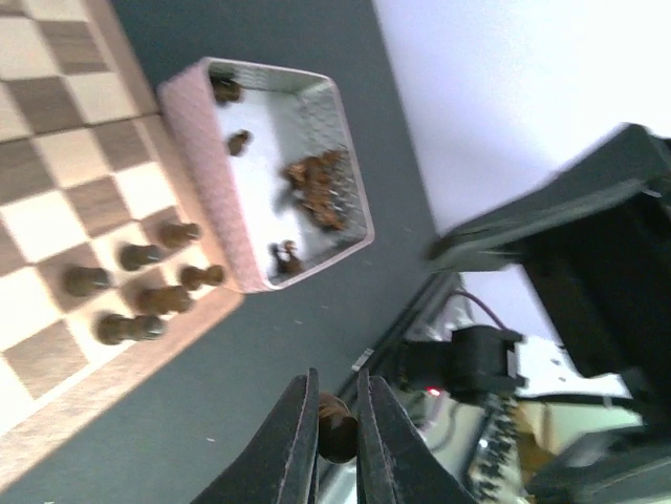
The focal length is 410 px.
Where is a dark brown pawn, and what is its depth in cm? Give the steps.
Location: (82, 280)
Edges: (87, 268), (87, 295)
Apparent size = 295 - 268 = 27 px
Real size ~ 1.4 cm
Depth = focal length * real size / apparent size = 410 * 1.4 / 27 = 21.3 cm
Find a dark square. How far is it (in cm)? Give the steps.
Location: (47, 357)
Edges: (32, 336), (60, 382)
Apparent size = sqrt((60 - 32)**2 + (382 - 336)**2) = 54 px
Real size ~ 2.7 cm
Depth = focal length * real size / apparent size = 410 * 2.7 / 54 = 20.5 cm
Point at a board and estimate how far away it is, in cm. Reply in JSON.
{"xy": [94, 177], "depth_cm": 23.0}
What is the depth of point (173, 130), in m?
0.301
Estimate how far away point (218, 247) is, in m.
0.297
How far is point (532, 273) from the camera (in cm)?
17.2
